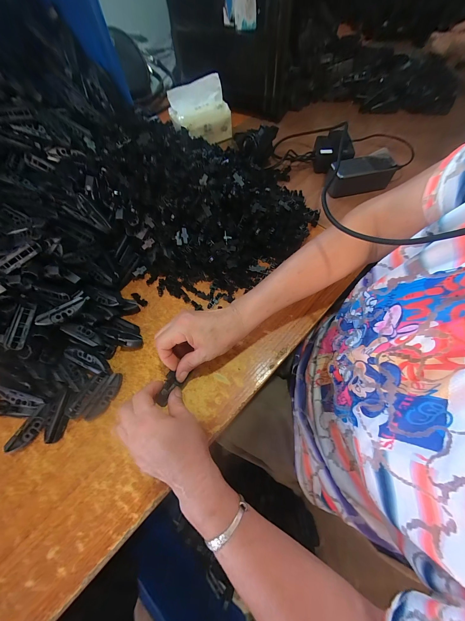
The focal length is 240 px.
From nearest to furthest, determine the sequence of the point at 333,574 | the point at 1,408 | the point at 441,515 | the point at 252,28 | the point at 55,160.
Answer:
the point at 441,515
the point at 333,574
the point at 1,408
the point at 55,160
the point at 252,28

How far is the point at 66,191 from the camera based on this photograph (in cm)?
41.7

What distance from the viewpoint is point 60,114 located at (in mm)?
428

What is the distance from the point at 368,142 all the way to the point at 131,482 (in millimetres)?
867

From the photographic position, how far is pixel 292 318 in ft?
1.326

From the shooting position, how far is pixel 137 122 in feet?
1.361

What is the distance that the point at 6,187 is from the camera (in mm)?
387

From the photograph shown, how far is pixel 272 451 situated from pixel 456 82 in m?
1.173

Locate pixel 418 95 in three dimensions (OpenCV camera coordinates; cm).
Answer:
(54.5, -62.9, 69.1)

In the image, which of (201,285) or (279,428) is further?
(201,285)

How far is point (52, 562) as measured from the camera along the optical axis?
0.279 metres

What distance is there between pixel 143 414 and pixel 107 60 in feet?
2.196

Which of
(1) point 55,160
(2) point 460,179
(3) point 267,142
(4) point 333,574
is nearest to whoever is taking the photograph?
(2) point 460,179

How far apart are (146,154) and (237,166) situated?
182 mm

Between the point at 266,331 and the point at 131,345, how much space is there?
21.7 centimetres

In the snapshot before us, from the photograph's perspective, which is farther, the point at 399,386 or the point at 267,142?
the point at 267,142

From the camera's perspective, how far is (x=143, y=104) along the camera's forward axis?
2.299 feet

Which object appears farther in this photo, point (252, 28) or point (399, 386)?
point (252, 28)

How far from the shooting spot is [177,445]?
0.265m

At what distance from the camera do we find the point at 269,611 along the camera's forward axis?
0.203 metres

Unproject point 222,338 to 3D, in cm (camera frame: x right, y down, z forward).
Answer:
(-1.3, 3.7, 30.7)

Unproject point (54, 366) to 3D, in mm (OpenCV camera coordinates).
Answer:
(-272, 85, 360)

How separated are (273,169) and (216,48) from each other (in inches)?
18.08
